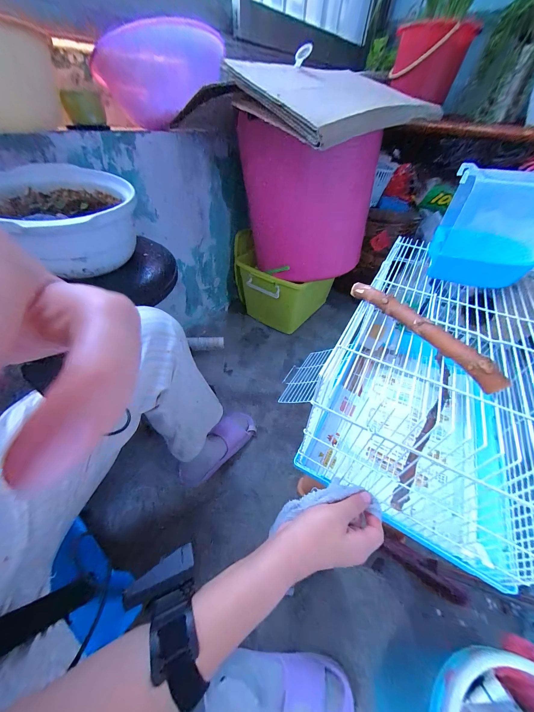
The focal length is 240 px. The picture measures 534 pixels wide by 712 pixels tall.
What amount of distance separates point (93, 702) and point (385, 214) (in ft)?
4.337

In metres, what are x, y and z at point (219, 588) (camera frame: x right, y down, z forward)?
(-0.047, 0.231, 0.235)

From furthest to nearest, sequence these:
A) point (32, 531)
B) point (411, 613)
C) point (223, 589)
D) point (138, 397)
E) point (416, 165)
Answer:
point (416, 165) > point (411, 613) > point (138, 397) > point (32, 531) > point (223, 589)

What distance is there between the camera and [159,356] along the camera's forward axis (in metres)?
0.434

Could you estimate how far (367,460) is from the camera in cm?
44.4

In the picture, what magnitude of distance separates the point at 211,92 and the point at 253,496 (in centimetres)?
100.3

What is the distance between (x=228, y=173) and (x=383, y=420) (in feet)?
2.810

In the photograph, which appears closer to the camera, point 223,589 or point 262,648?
point 223,589

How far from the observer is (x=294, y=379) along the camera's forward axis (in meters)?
0.601

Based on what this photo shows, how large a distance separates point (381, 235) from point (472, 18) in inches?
23.19

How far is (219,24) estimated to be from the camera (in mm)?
748

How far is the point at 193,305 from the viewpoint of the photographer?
108.2cm

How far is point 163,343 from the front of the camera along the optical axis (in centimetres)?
43.6

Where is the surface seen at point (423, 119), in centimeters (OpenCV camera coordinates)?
(50.7, -76.2, 76.5)

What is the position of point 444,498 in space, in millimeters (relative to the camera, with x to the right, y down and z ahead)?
(301, 242, 402)

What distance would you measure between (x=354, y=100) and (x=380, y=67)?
322 mm

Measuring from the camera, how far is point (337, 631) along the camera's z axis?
1.630ft

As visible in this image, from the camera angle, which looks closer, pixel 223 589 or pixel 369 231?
pixel 223 589

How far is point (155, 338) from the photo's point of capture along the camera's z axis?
1.404 feet

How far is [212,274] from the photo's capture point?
40.25 inches

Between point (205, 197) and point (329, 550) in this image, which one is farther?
point (205, 197)

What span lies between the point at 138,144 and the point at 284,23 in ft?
2.022

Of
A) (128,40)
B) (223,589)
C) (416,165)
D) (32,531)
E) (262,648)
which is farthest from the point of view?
(416,165)
